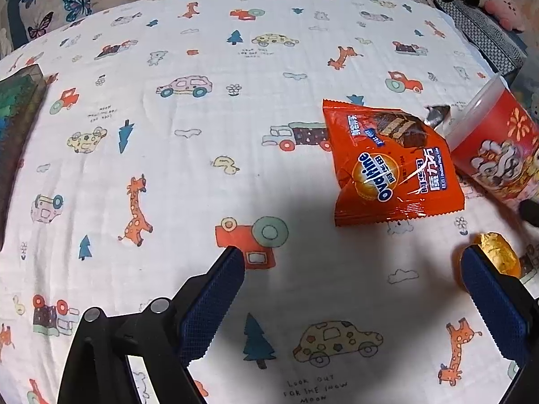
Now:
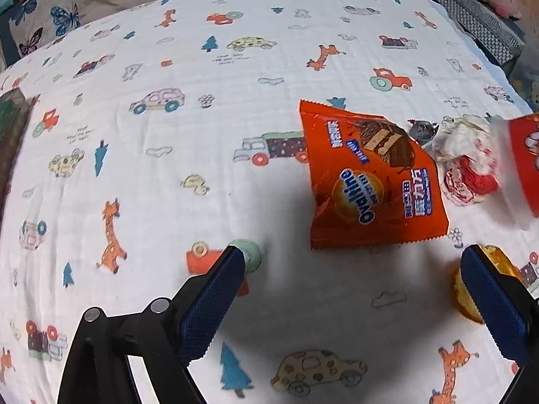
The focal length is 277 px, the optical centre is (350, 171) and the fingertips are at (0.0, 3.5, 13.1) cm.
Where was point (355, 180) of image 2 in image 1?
[372, 161]
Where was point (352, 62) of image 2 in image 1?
[369, 65]
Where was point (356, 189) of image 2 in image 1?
[373, 169]
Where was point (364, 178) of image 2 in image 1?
[380, 159]
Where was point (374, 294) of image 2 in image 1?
[390, 271]
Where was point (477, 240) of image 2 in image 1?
[480, 229]
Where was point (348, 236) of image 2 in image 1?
[368, 213]
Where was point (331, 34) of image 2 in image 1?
[349, 37]
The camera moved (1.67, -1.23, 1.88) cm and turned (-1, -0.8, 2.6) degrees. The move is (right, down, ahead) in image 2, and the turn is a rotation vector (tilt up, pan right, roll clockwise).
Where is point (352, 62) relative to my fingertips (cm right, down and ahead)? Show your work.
In image 1: (369, 65)
Lens distortion: small
With the camera's turn undone = (369, 65) rotated by (1, 0.8, -2.6) degrees = (368, 58)
Disparity in x = 368 − 352 = 16 px
Pixels from centre = 368 − 350 = 18 px
Depth = (focal length × move right − pixels from centre × move ahead) / disparity = (277 × 1.67 − 18 × 1.88) / 16 = (462.59 − 33.84) / 16 = 428.75 / 16 = 26.8 cm
Right of the camera ≈ 0.3 cm
Down from the camera ≈ -11.2 cm
Offset = (right, down, depth) − fingertips = (0.3, -11.2, 26.8) − (0.0, 3.5, 13.1) = (0.3, -14.7, 13.7) cm
If I closed now, would that point be between the fingertips? no
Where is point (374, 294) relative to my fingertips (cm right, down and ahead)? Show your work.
In image 1: (390, 271)
Lens distortion: too large to triangulate
Depth by eye ≈ 15.0 cm
Right of the camera ≈ 1.4 cm
Down from the camera ≈ 7.2 cm
Offset = (right, down, depth) − fingertips = (1.4, 7.2, 15.0) − (0.0, 3.5, 13.1) = (1.4, 3.7, 1.9) cm
If I closed now, would that point be between the fingertips? no
